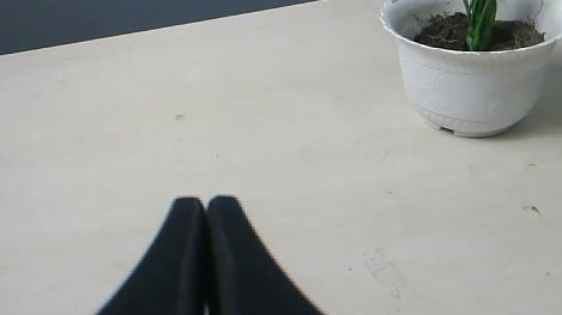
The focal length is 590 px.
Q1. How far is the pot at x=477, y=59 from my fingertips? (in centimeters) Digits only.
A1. 35.4

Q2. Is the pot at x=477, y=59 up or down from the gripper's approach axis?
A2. down

